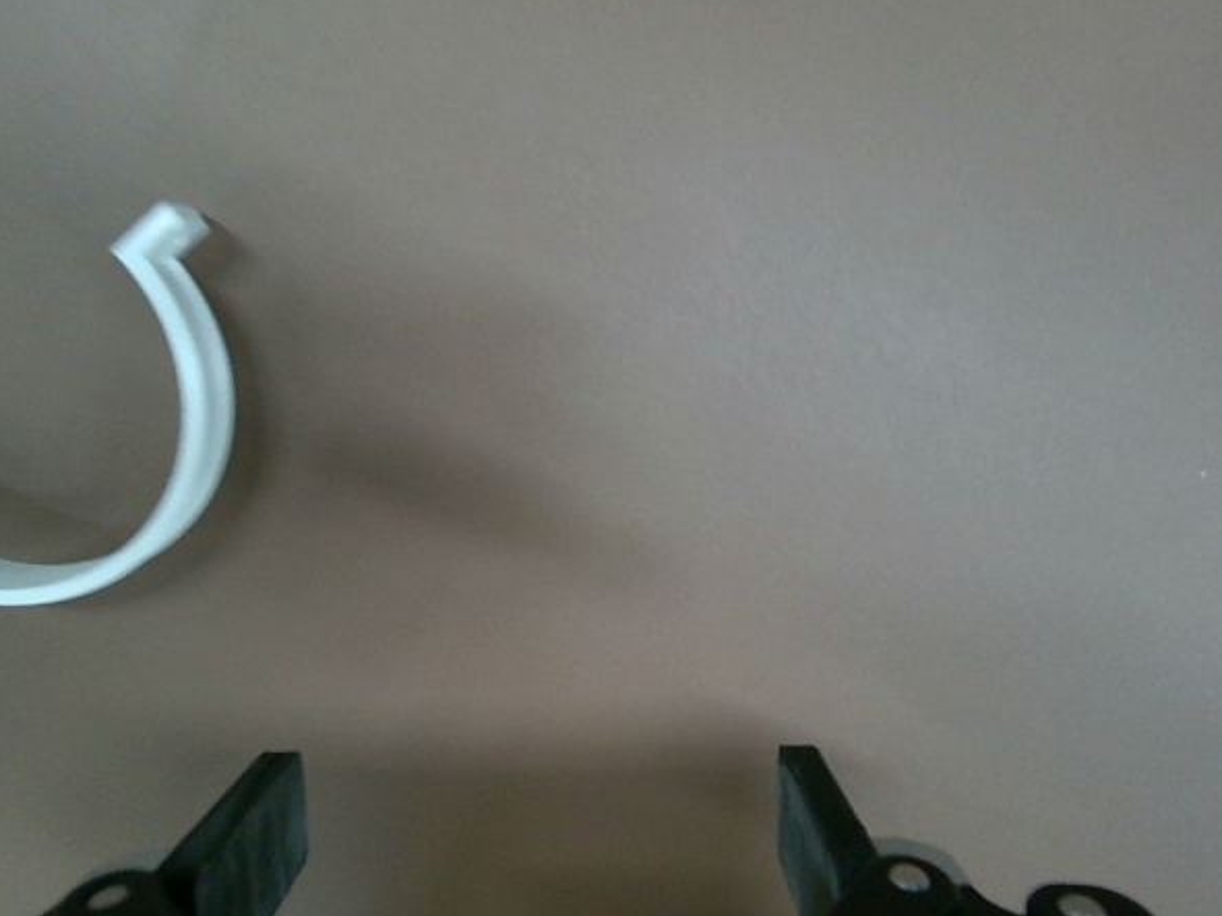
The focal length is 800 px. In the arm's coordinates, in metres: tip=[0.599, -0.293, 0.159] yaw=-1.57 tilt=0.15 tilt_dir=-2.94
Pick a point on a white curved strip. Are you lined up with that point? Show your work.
White curved strip: at (205, 433)
Spot straight below the gripper: (556, 522)
Offset right in the picture ≈ -0.127 m
Offset up in the picture ≈ 0.044 m
Picture right, in the arm's axes = (cos(yaw), sin(yaw)) = (cos(-1.57), sin(-1.57)) = (0.001, -1.000)
Picture up, in the arm's axes = (-sin(yaw), cos(yaw)) = (1.000, 0.001)
Move = offset right · picture right + offset up · picture up = -0.127 · (0.001, -1.000) + 0.044 · (1.000, 0.001) = (0.044, 0.127) m
New position = tip + move = (0.599, -0.293) + (0.044, 0.127) = (0.643, -0.166) m
Length of the move = √(0.044² + 0.127²) = 0.134 m
Lined up (within 0.02 m)? 0.134 ≥ 0.02, so no
